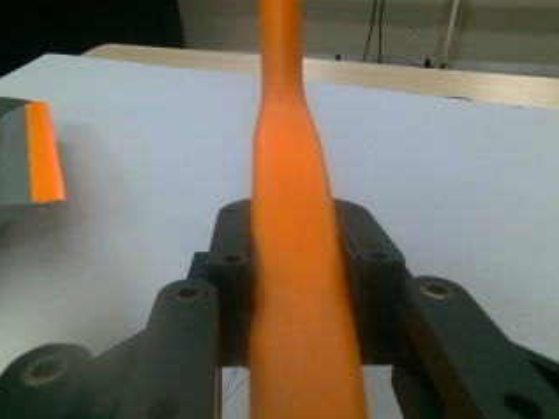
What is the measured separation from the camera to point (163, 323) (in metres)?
0.06

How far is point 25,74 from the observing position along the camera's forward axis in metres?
0.49

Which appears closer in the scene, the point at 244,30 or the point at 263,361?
the point at 263,361

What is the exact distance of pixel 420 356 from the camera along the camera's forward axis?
6.4cm

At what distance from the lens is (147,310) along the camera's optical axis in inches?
7.88

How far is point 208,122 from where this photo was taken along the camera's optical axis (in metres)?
0.34

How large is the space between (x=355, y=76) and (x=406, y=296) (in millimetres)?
392

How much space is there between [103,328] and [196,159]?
15.1 centimetres

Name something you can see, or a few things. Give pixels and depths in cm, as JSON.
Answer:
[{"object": "hand brush", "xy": [297, 263], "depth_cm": 8.8}]

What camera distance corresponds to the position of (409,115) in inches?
12.64

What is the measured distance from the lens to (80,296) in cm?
21.1

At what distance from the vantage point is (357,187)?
26.0 cm

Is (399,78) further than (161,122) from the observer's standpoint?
Yes

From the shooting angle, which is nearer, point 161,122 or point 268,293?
point 268,293

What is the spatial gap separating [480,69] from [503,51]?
79 mm

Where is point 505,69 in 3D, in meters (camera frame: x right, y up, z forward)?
(0.723, 0.451, 1.268)

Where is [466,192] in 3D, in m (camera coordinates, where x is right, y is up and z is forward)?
(0.117, 0.011, 0.247)

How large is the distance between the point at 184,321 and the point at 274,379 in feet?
0.07
